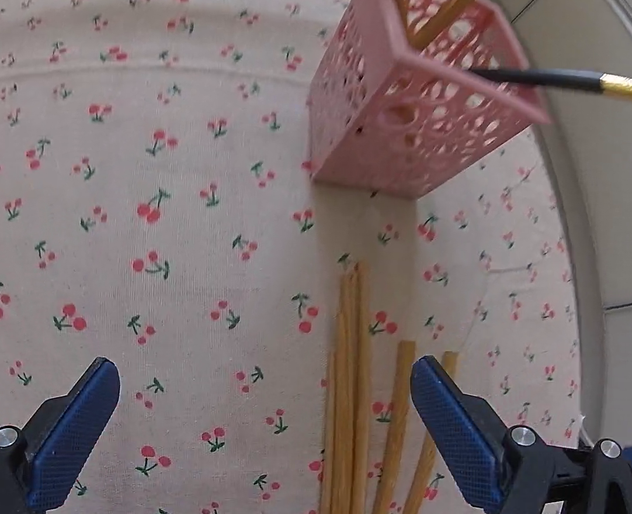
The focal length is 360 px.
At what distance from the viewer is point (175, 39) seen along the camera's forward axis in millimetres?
180

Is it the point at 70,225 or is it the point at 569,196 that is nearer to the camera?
the point at 70,225

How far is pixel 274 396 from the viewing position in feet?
0.513

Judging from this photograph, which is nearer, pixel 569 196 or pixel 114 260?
pixel 114 260

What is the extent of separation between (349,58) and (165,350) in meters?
0.152

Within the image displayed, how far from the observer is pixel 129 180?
0.509 ft

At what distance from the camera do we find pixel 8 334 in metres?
0.119

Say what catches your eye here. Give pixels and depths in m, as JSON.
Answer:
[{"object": "pink perforated holder", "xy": [407, 96], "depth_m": 0.114}]

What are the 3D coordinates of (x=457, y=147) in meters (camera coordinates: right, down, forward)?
(0.063, -0.047, 0.145)

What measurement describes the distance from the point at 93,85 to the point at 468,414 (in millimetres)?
226

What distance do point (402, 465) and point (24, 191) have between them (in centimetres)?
24.5

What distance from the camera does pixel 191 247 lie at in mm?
159

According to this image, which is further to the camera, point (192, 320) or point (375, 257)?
point (375, 257)

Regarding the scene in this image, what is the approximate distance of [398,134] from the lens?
5.46 inches

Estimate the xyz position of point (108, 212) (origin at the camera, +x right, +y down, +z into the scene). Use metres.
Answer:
(-0.096, -0.021, 0.149)

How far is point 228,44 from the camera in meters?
0.191

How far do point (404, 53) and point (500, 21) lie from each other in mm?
88

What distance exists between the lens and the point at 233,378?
152mm
